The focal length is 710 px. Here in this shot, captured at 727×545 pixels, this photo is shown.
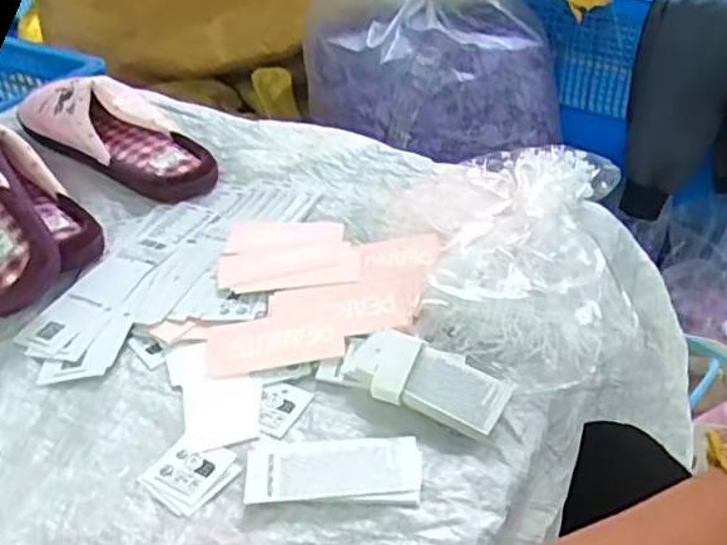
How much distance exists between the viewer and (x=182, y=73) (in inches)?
52.43

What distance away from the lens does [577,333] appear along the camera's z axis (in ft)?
1.57

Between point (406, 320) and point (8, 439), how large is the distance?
0.864 feet

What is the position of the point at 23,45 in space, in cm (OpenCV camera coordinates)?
(-42.5, -28.4, 91.0)

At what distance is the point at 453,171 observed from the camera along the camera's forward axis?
0.67 metres

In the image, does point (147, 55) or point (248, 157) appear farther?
point (147, 55)

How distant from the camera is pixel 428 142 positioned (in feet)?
3.54

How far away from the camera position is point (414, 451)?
43.1cm

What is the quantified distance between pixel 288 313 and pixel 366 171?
0.714 ft

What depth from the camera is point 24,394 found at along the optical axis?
485 mm

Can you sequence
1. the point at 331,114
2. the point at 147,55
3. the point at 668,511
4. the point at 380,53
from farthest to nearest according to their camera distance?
1. the point at 147,55
2. the point at 331,114
3. the point at 380,53
4. the point at 668,511

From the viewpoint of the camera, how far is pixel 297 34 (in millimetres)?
1217

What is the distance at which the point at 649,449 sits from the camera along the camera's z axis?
0.56 m

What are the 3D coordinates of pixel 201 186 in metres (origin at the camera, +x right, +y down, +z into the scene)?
(-0.144, -0.077, 0.644)

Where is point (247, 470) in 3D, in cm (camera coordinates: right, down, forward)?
(-6.7, 11.6, 42.7)

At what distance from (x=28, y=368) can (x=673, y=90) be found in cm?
109.7

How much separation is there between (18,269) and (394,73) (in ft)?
2.20

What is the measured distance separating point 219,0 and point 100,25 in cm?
26.1

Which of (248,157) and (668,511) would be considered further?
(248,157)

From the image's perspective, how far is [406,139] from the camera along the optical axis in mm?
1077

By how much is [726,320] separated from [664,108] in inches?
15.11

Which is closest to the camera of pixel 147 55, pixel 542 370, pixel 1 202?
pixel 542 370

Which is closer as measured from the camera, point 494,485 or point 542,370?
point 494,485
